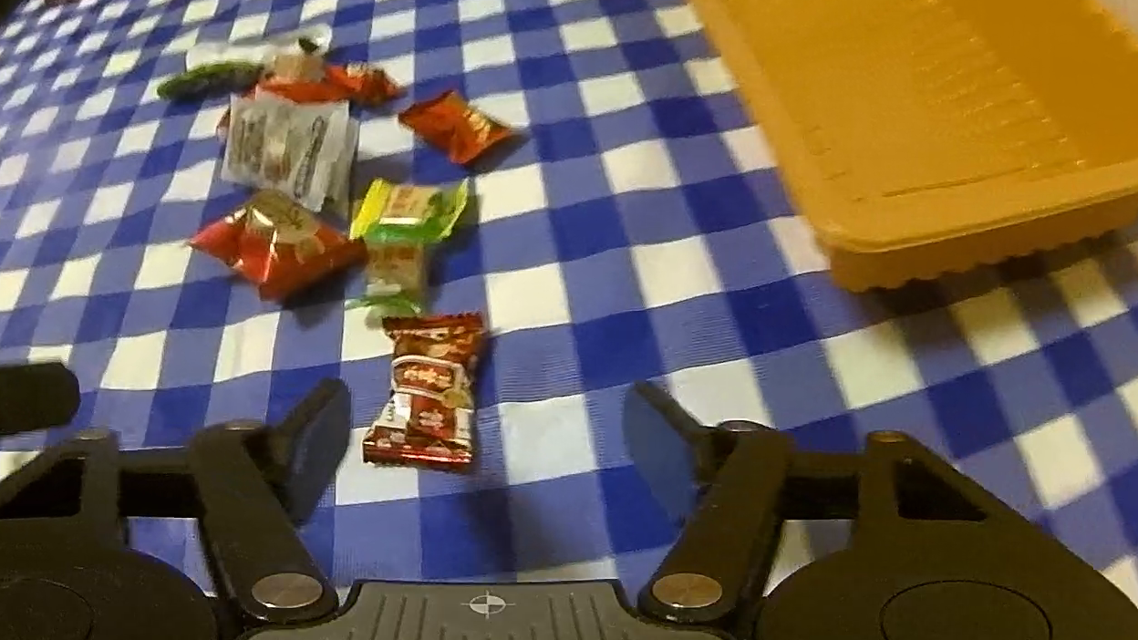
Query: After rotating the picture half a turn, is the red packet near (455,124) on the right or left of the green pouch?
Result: Left
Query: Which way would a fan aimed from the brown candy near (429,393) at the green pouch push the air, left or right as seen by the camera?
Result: Left
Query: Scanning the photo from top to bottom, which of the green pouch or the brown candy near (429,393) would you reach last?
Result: The brown candy
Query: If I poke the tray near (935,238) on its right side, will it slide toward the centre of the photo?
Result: Yes
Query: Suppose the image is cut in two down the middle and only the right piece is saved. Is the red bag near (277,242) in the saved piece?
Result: No
